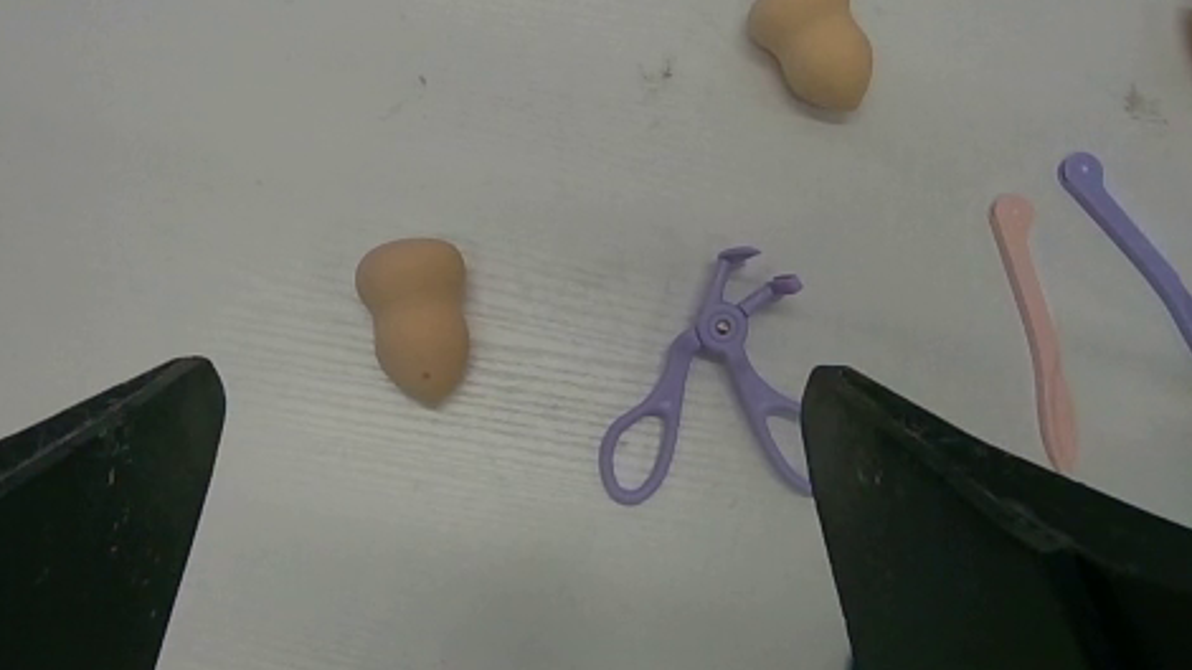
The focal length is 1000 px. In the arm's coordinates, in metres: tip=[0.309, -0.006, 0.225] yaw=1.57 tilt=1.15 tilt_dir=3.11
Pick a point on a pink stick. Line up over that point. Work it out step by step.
Pink stick: pixel (1036, 323)
Where the gripper would land: (495, 475)
Gap right in the image ≈ 0.202 m
Gap up in the image ≈ 0.057 m
Image right, in the arm's axes = (cos(yaw), sin(yaw)) = (cos(1.57), sin(1.57)) = (0.001, 1.000)
Image up, in the arm's axes = (-sin(yaw), cos(yaw)) = (-1.000, 0.001)
Move = gap right × image right + gap up × image up = 0.202 × (0.001, 1.000) + 0.057 × (-1.000, 0.001) = (-0.057, 0.202) m
Target = tip + move = (0.309, -0.006) + (-0.057, 0.202) = (0.252, 0.196) m
Length of the move = √((-0.057)² + 0.202²) = 0.210 m
Lined up before moving (within 0.02 m)? 0.210 ≥ 0.02, so no
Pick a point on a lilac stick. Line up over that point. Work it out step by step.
Lilac stick: pixel (1147, 262)
Where the gripper would land: (495, 475)
Gap right in the image ≈ 0.249 m
Gap up in the image ≈ 0.081 m
Image right, in the arm's axes = (cos(yaw), sin(yaw)) = (cos(1.57), sin(1.57)) = (0.001, 1.000)
Image up, in the arm's axes = (-sin(yaw), cos(yaw)) = (-1.000, 0.001)
Move = gap right × image right + gap up × image up = 0.249 × (0.001, 1.000) + 0.081 × (-1.000, 0.001) = (-0.081, 0.249) m
Target = tip + move = (0.309, -0.006) + (-0.081, 0.249) = (0.228, 0.243) m
Length of the move = √((-0.081)² + 0.249²) = 0.262 m
Lined up before moving (within 0.02 m)? 0.262 ≥ 0.02, so no
